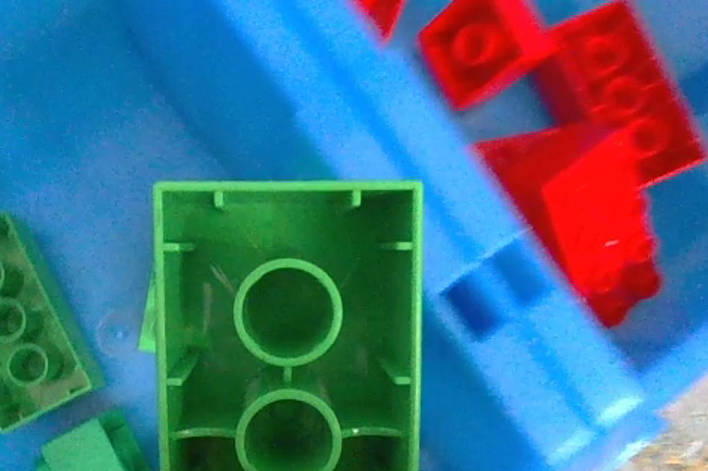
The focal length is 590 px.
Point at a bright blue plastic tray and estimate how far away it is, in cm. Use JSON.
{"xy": [32, 74], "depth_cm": 21.3}
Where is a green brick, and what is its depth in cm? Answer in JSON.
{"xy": [291, 281], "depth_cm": 8.5}
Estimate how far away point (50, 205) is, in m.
0.209
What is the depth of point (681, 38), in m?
0.200
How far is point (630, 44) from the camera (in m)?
0.202
